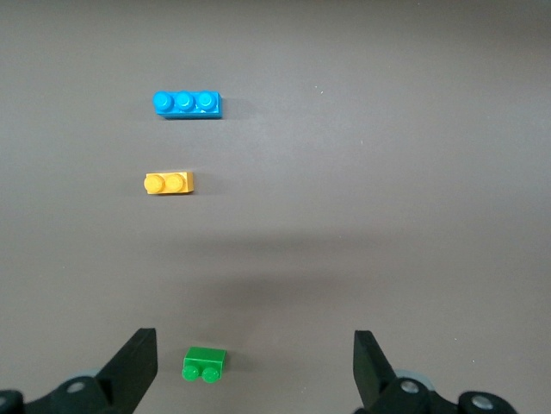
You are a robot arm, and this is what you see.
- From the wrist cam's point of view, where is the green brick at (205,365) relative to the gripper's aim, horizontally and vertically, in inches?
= left by 4.2, down by 8.6
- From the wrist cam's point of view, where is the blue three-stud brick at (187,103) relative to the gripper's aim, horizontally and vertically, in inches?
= left by 4.8, up by 7.4
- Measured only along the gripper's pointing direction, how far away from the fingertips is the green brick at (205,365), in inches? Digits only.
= 13.9
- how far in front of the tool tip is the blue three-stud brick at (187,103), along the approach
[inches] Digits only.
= 13.2
